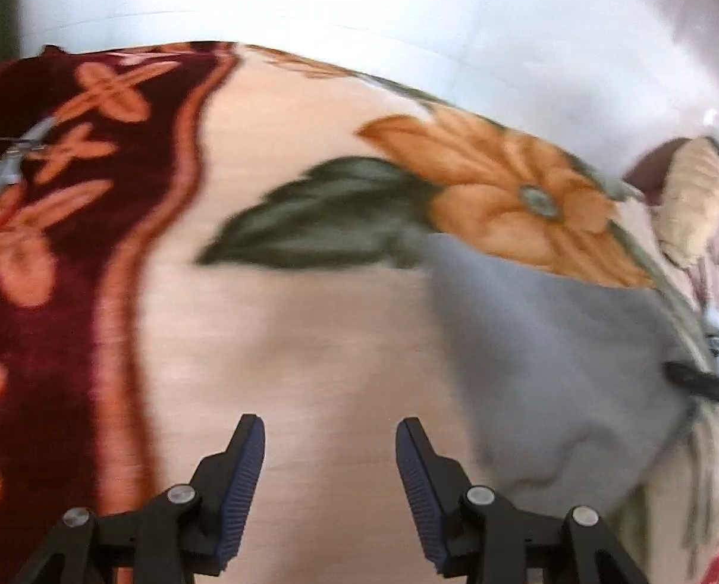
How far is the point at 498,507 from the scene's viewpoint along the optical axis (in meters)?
0.070

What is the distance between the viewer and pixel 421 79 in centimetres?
61.6

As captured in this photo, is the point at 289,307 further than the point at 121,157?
No

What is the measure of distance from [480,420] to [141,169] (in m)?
0.316

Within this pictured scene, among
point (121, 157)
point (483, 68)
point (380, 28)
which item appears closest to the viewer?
point (121, 157)

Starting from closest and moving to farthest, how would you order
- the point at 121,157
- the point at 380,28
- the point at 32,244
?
the point at 32,244 < the point at 121,157 < the point at 380,28

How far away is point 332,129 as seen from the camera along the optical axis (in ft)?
1.237

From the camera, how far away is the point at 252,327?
18.7cm

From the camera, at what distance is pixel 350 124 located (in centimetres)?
39.4

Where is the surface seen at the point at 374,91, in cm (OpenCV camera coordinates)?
(2.6, -28.3, 46.0)

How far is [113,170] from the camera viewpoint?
0.250 meters

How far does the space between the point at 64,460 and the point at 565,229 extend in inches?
21.85

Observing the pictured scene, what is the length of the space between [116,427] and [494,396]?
0.624 feet

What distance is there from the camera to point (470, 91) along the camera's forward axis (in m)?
0.641

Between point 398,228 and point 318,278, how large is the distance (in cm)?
10.4

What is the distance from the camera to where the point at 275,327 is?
19.1 cm

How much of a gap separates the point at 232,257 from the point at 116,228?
91 mm

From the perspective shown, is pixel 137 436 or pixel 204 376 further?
pixel 204 376

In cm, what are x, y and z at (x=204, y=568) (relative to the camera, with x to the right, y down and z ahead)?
(-3.3, 5.9, 5.7)

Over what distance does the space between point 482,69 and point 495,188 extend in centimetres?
36.6

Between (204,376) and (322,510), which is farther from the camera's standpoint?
(204,376)

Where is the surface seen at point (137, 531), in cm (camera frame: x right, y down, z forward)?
(-5.0, 5.4, 5.8)

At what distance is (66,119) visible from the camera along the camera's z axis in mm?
271
